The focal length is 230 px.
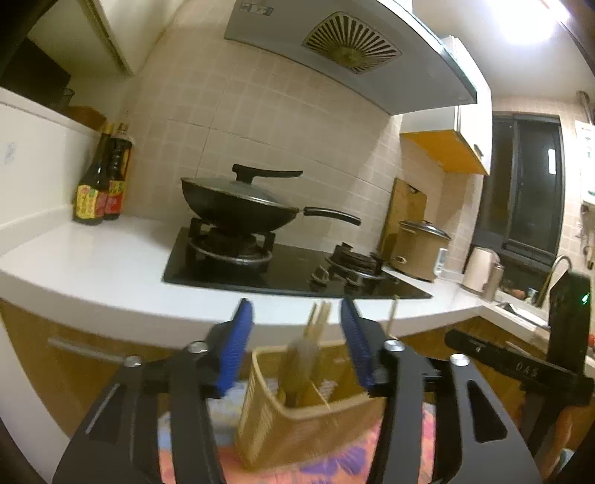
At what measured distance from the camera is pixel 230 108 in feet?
2.288

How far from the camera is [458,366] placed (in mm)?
63

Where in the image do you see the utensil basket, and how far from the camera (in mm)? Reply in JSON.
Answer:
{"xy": [298, 421], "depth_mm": 122}

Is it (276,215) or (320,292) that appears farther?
(276,215)

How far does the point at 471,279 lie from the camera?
0.942 meters

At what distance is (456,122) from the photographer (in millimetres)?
727

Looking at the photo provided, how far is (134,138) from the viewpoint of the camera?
582mm

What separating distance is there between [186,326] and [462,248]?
1.599 m

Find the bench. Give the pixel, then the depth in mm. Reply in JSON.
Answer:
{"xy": [112, 268], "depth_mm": 276}

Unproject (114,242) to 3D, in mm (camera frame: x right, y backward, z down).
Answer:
(-391, -375, -9)

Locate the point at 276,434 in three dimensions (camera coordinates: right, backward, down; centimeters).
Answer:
(-1.5, -12.7, 13.9)

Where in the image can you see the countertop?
(93, 261)

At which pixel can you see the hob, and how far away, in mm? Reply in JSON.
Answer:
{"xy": [290, 272], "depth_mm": 530}

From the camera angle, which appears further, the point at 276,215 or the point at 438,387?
the point at 276,215

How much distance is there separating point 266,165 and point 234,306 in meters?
0.642

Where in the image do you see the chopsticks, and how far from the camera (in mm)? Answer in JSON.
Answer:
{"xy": [318, 320], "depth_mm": 192}

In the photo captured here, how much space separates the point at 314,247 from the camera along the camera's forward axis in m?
1.001

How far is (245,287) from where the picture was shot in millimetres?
373

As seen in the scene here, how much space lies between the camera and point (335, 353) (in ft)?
0.726

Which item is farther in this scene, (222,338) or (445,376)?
(222,338)

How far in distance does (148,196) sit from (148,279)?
52.4cm

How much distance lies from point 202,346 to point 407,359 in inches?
3.14
